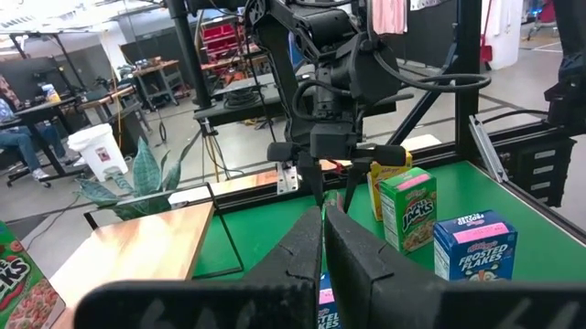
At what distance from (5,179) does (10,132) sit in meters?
0.961

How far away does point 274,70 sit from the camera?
0.623 meters

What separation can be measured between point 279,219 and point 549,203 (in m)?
0.661

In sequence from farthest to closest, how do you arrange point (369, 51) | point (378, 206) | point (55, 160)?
point (55, 160), point (378, 206), point (369, 51)

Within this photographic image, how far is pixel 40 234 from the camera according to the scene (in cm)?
247.7

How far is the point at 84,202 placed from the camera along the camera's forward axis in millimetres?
2881

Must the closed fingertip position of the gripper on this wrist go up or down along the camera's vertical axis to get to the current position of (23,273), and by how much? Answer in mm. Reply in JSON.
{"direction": "down", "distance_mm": 84}

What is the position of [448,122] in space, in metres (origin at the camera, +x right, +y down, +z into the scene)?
(1.413, -0.421, 2.734)

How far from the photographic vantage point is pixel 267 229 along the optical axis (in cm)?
61.0

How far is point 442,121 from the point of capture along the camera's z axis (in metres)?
2.780

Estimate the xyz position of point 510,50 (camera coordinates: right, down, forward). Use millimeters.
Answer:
(2668, -1452, 3645)

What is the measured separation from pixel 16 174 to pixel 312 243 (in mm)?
5237

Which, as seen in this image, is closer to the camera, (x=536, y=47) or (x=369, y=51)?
(x=369, y=51)

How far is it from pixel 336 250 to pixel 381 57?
1.021 feet

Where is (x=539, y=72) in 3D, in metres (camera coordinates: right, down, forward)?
(2.825, -1.098, 3.395)

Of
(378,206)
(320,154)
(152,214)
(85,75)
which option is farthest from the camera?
(85,75)

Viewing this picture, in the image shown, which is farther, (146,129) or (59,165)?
(146,129)

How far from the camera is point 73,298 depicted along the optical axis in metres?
0.334

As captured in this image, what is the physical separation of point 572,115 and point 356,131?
1.958 ft

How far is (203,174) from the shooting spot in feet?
9.406

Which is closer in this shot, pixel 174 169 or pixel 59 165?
pixel 174 169

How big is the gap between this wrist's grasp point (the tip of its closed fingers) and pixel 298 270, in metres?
0.049

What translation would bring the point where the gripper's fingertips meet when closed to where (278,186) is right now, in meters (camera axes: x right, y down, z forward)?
(-0.051, 0.028, 0.605)

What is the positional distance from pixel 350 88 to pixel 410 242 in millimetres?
266

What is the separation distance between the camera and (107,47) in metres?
4.052

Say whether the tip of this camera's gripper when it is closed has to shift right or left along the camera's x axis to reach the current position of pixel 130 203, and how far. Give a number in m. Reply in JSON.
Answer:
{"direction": "left", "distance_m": 0.262}

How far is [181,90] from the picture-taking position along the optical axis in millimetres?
4675
